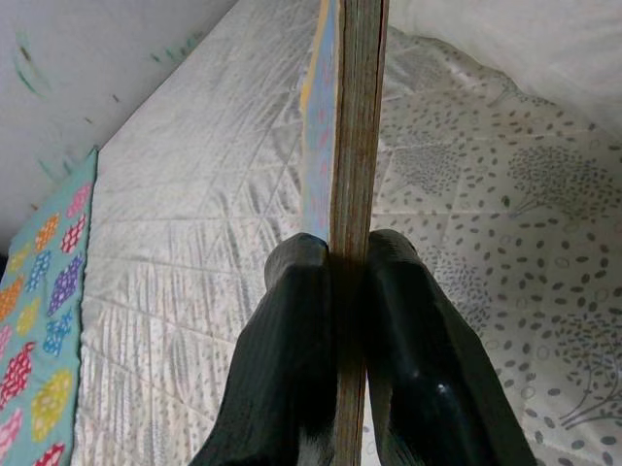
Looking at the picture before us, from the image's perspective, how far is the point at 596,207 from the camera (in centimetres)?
34.9

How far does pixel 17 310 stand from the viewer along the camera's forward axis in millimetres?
1112

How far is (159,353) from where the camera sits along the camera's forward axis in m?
0.635

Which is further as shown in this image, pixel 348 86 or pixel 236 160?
pixel 236 160

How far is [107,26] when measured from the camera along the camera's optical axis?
113.9 centimetres

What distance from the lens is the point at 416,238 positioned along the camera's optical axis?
17.47 inches

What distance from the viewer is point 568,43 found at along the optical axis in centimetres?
31.1

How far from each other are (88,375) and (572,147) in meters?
0.852

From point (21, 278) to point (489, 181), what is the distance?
135.0cm

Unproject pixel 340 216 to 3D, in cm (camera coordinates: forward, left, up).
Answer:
(7.8, -0.6, 0.3)

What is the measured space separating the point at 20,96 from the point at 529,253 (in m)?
1.433

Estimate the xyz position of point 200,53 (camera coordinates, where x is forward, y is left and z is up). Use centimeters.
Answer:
(115.2, 32.8, 51.6)

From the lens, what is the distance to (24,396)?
0.860 m

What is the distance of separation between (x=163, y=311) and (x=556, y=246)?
0.591m

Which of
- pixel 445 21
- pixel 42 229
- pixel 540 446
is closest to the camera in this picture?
pixel 540 446

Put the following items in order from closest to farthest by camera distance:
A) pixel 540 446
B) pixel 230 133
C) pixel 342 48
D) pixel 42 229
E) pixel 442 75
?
1. pixel 342 48
2. pixel 540 446
3. pixel 442 75
4. pixel 230 133
5. pixel 42 229

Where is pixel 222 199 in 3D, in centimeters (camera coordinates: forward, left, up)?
(72.5, 16.7, 5.6)

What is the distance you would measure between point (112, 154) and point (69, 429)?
0.822m

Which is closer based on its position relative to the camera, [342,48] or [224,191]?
[342,48]

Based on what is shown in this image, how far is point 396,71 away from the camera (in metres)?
0.598

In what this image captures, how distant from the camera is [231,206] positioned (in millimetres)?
695

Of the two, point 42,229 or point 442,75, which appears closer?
point 442,75
